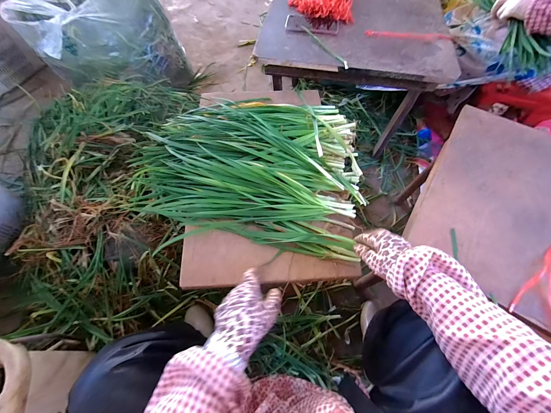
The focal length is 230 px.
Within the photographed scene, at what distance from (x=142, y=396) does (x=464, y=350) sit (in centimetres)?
42.1

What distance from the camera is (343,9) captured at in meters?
0.756

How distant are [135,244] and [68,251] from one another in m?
0.163

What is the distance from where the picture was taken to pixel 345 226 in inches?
19.53

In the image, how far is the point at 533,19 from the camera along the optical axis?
633 millimetres

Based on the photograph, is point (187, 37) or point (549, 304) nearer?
point (549, 304)

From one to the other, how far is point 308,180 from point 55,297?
695 millimetres

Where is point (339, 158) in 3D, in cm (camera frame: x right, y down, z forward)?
(14.8, -11.1, 54.1)

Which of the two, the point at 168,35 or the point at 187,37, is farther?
the point at 187,37

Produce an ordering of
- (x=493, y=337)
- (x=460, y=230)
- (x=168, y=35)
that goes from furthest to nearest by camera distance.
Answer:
1. (x=168, y=35)
2. (x=460, y=230)
3. (x=493, y=337)

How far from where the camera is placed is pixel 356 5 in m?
0.823

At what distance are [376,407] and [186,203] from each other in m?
0.482

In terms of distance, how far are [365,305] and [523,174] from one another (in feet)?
1.692

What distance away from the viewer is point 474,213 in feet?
1.527

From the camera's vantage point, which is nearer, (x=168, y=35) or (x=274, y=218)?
(x=274, y=218)

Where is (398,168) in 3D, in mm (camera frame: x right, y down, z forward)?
(527, -162, 1004)

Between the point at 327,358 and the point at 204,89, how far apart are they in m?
1.271

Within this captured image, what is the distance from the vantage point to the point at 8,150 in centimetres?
103.1

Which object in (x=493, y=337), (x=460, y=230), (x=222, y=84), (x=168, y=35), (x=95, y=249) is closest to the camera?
(x=493, y=337)

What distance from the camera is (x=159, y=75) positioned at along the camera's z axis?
1.039m

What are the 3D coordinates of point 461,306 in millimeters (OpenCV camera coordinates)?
(226, 121, 285)

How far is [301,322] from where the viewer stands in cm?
72.5

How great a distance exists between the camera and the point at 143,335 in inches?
14.72
